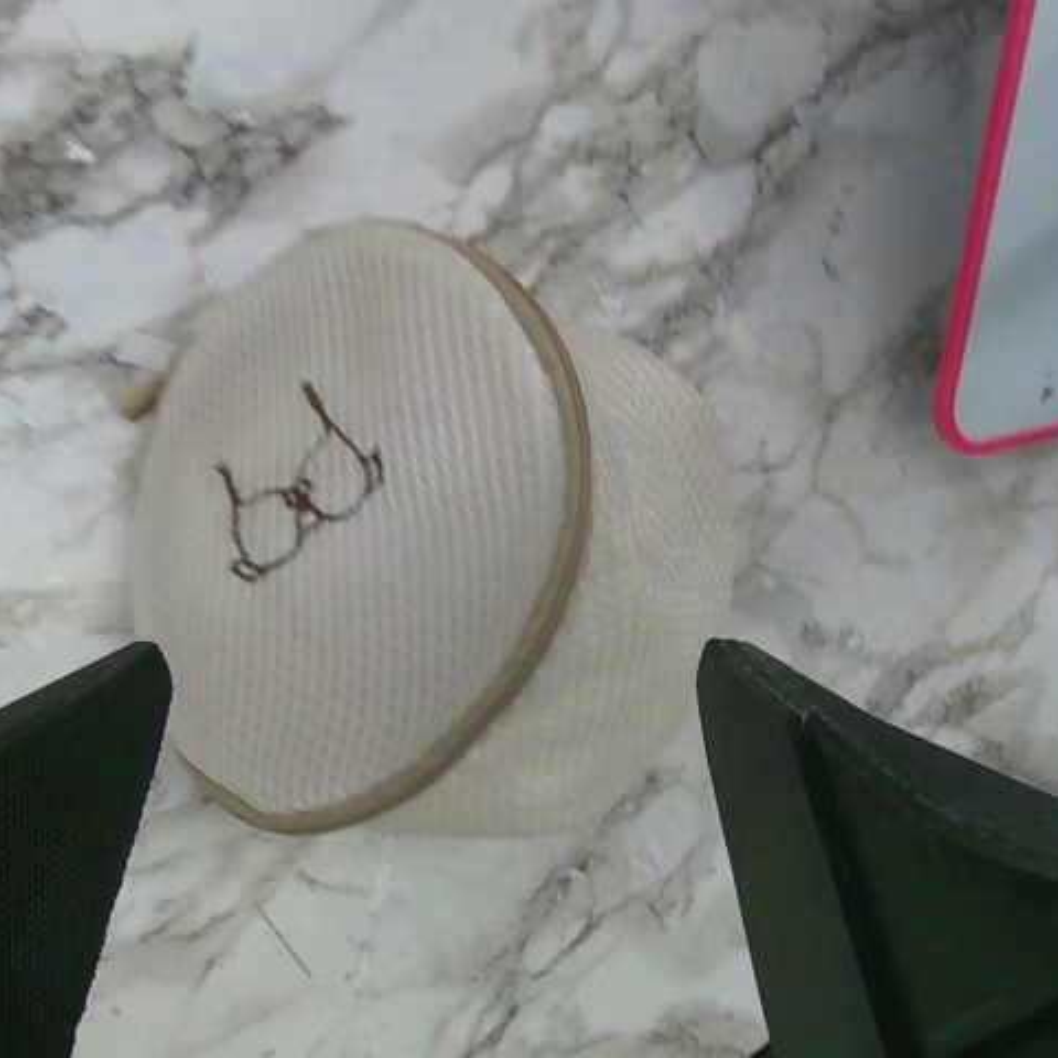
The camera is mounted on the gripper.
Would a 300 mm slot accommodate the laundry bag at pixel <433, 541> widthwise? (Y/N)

Y.

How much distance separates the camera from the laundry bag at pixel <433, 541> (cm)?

23.0 cm.

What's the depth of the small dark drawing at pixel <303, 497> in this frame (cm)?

25.2 cm.

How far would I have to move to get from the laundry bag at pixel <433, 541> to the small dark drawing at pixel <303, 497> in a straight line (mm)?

43 mm.

